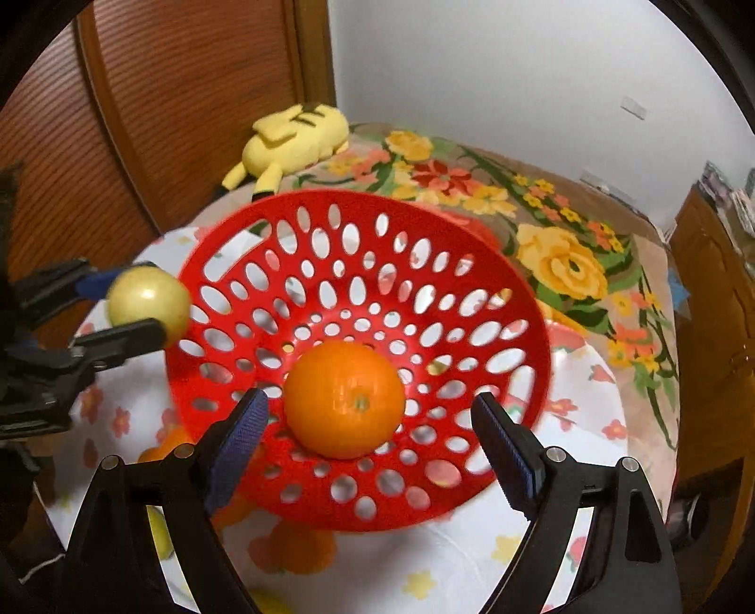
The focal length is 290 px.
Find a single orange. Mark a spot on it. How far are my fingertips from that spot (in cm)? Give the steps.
Where the fingertips would meet: pixel (372, 393), depth ≈ 12.9 cm
Single orange: pixel (345, 399), depth ≈ 14.7 cm
Ahead = object depth - fingertip depth = 14.7 - 12.9 = 1.8 cm
Right of the fingertips ≈ -1.4 cm
Down from the fingertips ≈ 0.9 cm
Straight-line distance = sqrt(ahead^2 + right^2 + down^2) = sqrt(1.8^2 + (-1.4)^2 + 0.9^2) = 2.5 cm
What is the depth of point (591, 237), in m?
0.724
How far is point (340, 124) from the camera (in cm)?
86.4
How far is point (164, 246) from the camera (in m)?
0.344
